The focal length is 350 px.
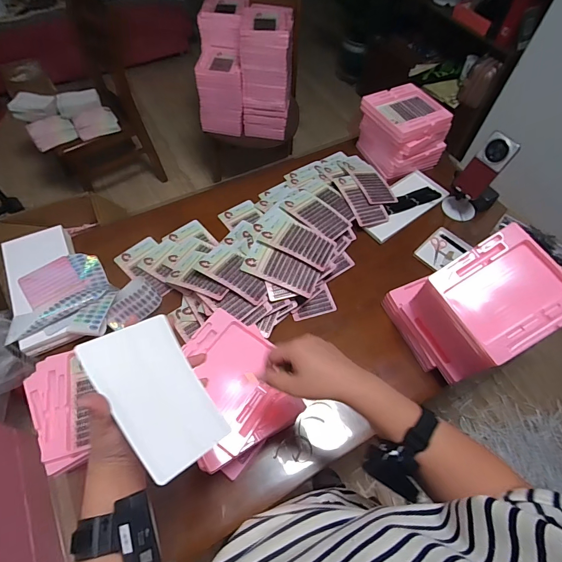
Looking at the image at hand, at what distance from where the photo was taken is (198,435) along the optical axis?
39.3 cm

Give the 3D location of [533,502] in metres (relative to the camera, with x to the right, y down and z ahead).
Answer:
(0.242, 0.212, 0.333)

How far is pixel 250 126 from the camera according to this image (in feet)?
5.588

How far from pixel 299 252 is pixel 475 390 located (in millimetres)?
1256

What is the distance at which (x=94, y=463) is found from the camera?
0.396 meters

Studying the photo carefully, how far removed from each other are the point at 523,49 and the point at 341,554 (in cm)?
223.4

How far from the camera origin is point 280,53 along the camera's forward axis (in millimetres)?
1393

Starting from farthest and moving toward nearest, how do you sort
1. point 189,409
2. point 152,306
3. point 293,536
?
point 152,306
point 189,409
point 293,536

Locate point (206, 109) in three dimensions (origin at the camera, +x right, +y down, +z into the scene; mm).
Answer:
(-345, -794, 1641)

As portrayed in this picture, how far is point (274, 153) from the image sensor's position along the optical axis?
1.891 m

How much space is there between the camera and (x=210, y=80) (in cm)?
151.8

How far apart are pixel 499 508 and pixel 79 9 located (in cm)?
247.4

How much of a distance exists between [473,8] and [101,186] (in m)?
2.289

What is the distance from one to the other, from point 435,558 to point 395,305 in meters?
0.585

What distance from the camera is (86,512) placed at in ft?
1.250

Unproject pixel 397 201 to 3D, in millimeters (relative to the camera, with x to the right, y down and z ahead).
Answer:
(353, -241, 1052)

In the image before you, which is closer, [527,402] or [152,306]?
[152,306]

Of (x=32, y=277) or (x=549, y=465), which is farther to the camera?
(x=549, y=465)

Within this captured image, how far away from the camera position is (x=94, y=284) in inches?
34.11

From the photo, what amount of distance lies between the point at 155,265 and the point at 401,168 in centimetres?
78.5

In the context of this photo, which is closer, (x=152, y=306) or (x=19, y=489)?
(x=152, y=306)

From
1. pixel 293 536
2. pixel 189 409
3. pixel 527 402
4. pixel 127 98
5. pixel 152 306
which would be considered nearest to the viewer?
pixel 293 536

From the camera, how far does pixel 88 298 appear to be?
0.771m
